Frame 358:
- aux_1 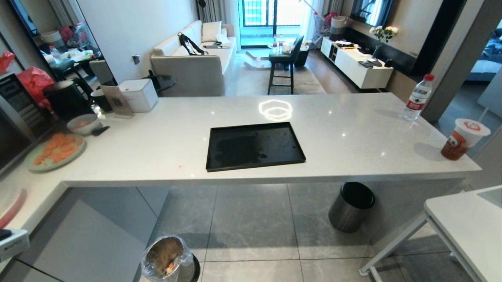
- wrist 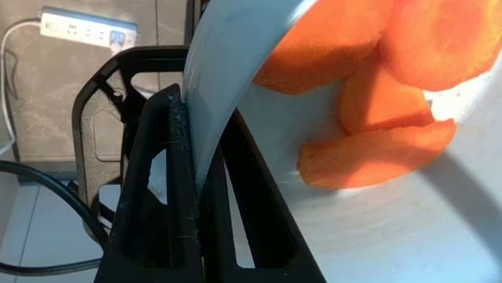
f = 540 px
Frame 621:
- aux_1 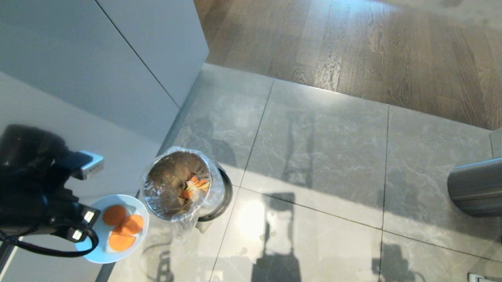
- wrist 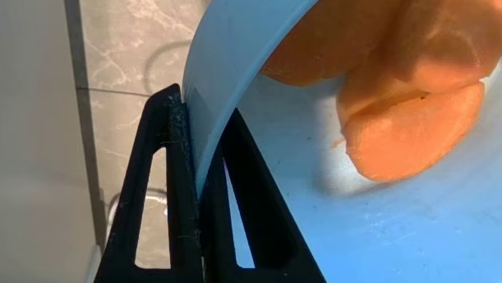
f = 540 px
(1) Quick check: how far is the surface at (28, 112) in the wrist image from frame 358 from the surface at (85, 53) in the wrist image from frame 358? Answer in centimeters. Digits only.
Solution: 21.9
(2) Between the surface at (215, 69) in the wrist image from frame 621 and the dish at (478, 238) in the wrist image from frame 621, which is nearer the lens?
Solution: surface at (215, 69) in the wrist image from frame 621
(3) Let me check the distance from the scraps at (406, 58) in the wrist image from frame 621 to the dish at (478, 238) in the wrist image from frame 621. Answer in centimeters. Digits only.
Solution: 5.8
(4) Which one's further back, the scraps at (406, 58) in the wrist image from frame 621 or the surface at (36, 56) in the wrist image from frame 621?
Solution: surface at (36, 56) in the wrist image from frame 621
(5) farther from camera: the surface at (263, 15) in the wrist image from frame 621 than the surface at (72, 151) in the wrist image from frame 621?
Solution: No
